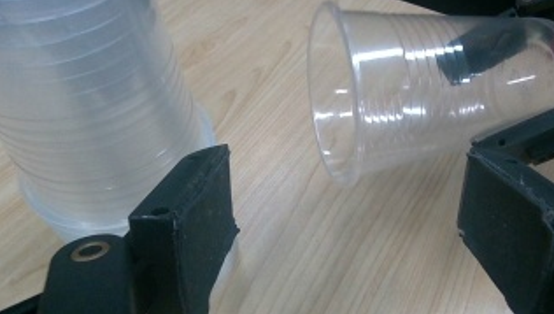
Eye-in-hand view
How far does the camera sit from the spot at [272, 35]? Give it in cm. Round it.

37 cm.

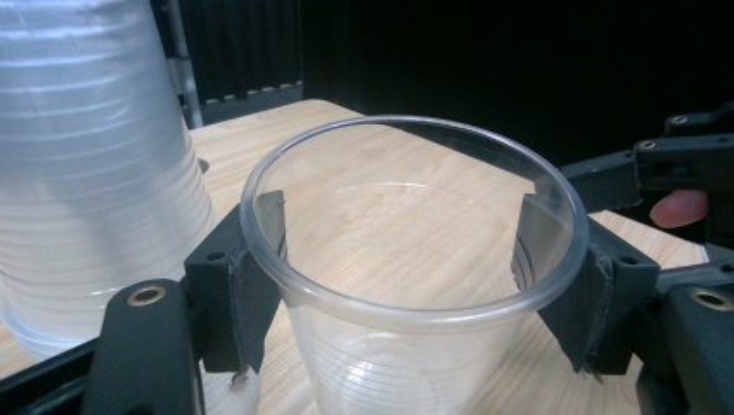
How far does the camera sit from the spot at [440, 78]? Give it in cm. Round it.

108 cm.

